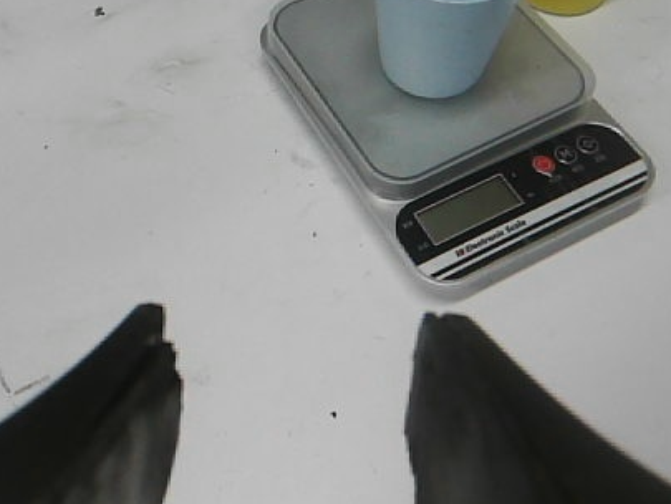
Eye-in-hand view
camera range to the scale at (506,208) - 42 cm
